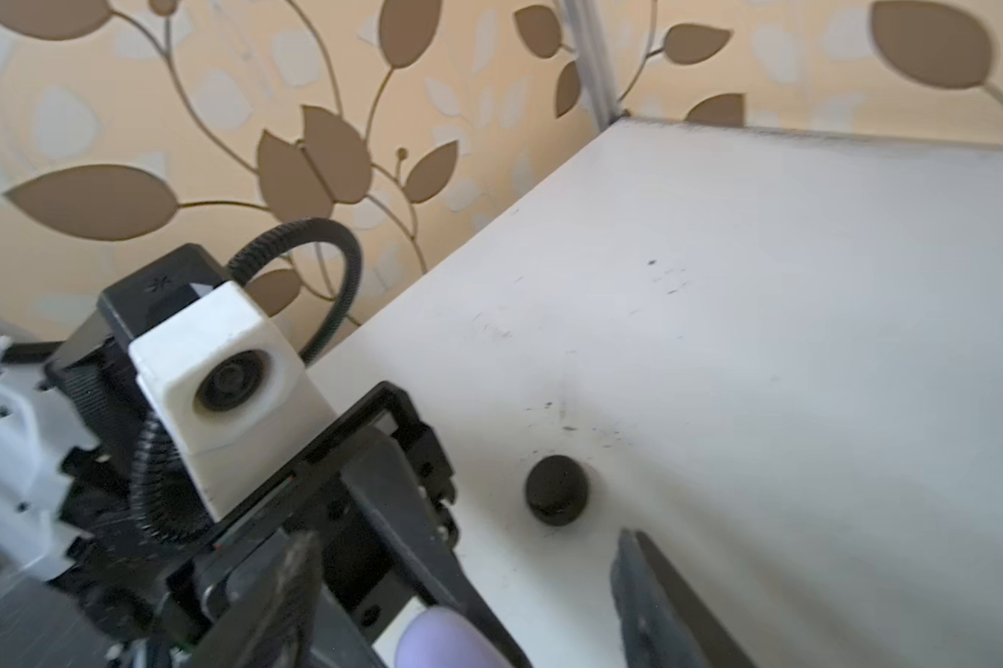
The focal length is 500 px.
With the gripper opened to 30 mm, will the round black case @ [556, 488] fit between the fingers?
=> No
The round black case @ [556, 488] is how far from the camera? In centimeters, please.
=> 36.7
